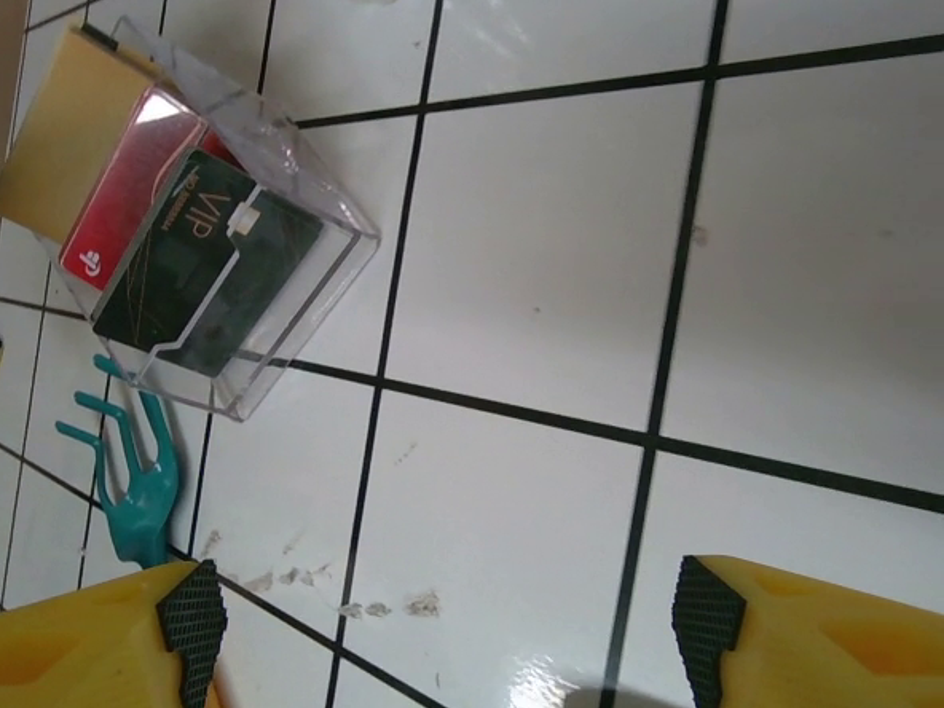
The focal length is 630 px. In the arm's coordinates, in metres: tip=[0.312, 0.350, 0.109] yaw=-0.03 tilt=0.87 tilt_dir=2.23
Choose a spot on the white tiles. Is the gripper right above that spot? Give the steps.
White tiles: at (562, 681)
Spot straight below the gripper: (659, 533)
Gap right in the image ≈ -0.032 m
Gap up in the image ≈ -0.043 m
Image right, in the arm's axes = (cos(yaw), sin(yaw)) = (cos(-0.03), sin(-0.03)) = (1.000, -0.030)
Image up, in the arm's axes = (-sin(yaw), cos(yaw)) = (0.030, 1.000)
Move = gap right * image right + gap up * image up = -0.032 * (1.000, -0.030) + (-0.043) * (0.030, 1.000) = (-0.033, -0.042) m
Goal = tip + move = (0.312, 0.350) + (-0.033, -0.042) = (0.279, 0.308) m
Distance to move = sqrt((-0.033)^2 + (-0.042)^2) = 0.053 m
Lined up (within 0.02 m)? 0.053 >= 0.02, so no
